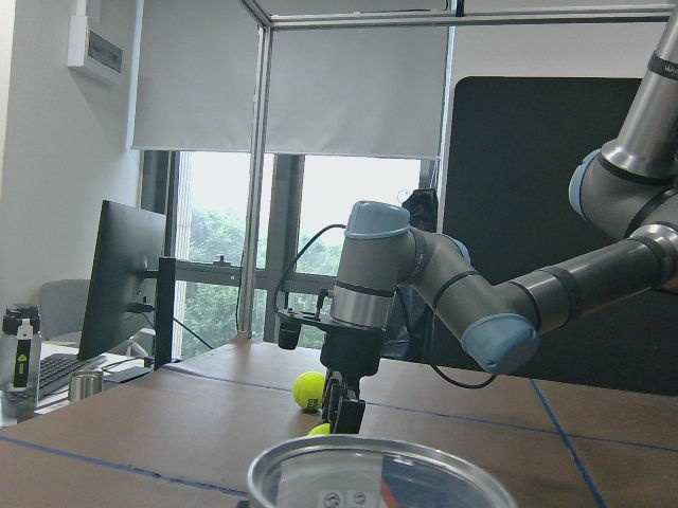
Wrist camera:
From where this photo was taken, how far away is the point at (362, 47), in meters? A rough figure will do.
The depth is 2.5 m.
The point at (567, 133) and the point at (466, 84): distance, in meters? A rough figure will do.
Best guess: 0.5 m.
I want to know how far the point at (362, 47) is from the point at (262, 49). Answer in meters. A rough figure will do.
Roughly 1.3 m.
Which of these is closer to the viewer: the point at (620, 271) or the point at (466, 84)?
The point at (620, 271) is nearer the lens.
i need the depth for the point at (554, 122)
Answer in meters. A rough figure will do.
The depth is 2.2 m.
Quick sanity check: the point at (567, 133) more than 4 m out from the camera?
Nope.
